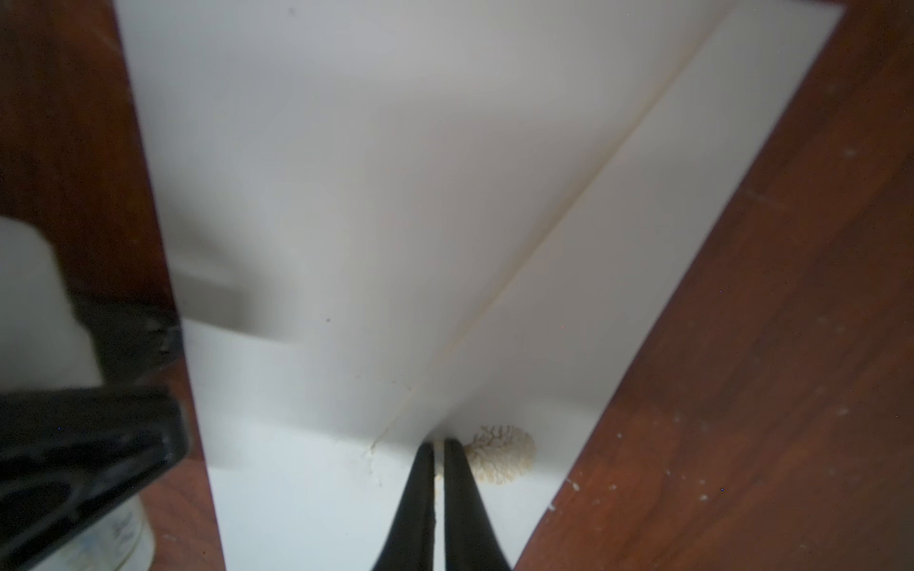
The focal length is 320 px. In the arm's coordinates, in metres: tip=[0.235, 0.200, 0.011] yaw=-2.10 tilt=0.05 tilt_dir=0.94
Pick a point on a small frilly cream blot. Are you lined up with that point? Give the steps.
Small frilly cream blot: pixel (505, 452)
Spot straight below the gripper: (434, 456)
Offset right in the image ≈ 0.021 m
Offset up in the image ≈ 0.004 m
Image right, in the arm's axes = (cos(yaw), sin(yaw)) = (cos(-2.10), sin(-2.10)) = (-0.505, -0.863)
Image up, in the arm's axes = (-sin(yaw), cos(yaw)) = (0.863, -0.505)
Move = offset right × image right + offset up × image up = 0.021 × (-0.505, -0.863) + 0.004 × (0.863, -0.505) = (-0.007, -0.020) m
Target = tip + move = (0.235, 0.200) + (-0.007, -0.020) = (0.228, 0.180) m
Length of the move = √((-0.007)² + (-0.020)²) = 0.021 m
Lined up (within 0.02 m)? 0.021 ≥ 0.02, so no
